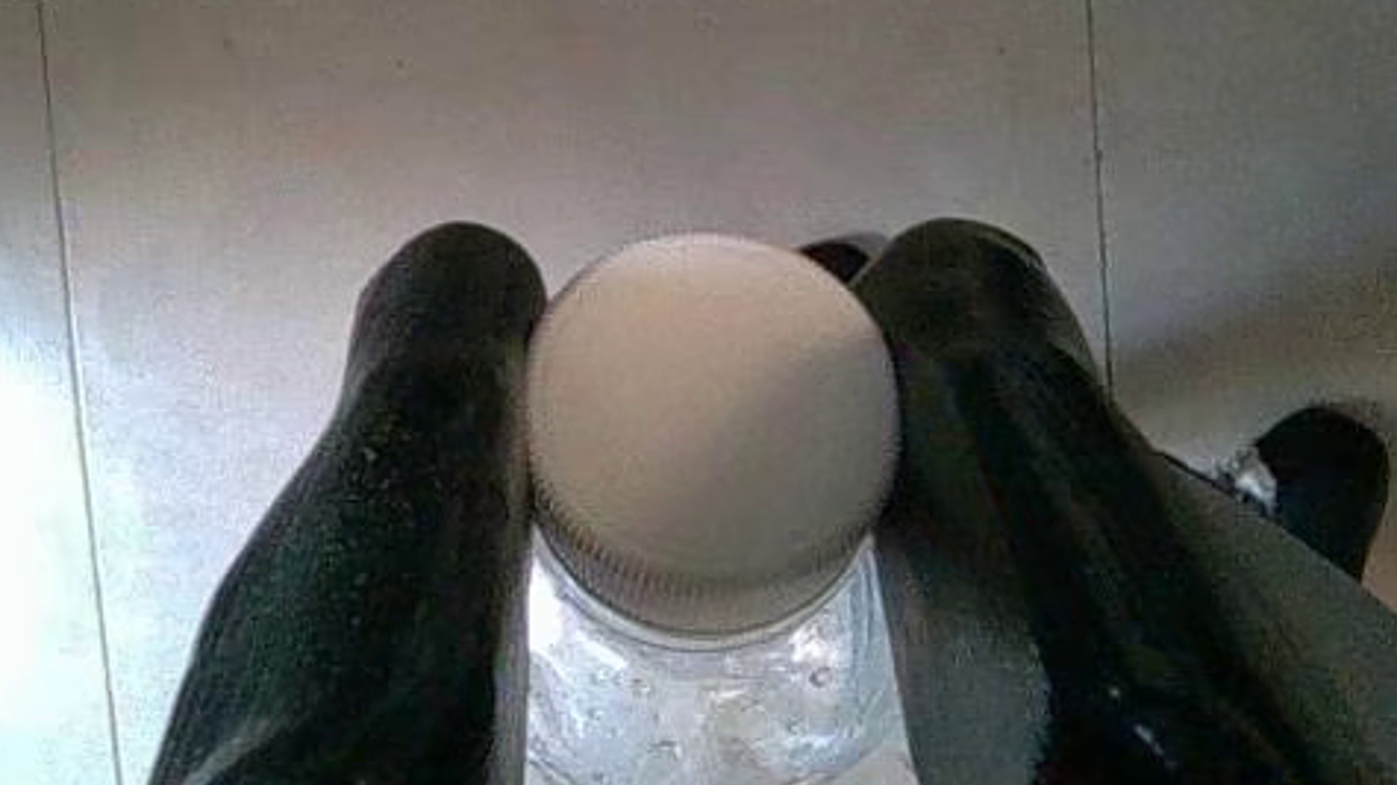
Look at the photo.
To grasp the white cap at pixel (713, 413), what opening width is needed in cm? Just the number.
2.5

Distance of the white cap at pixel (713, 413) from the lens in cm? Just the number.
8.2

